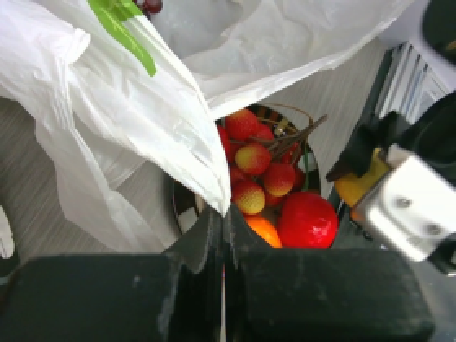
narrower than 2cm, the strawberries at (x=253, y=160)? No
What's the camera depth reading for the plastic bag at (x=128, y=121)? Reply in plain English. I'd say 11cm.
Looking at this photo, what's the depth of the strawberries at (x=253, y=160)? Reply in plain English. The depth is 31cm.
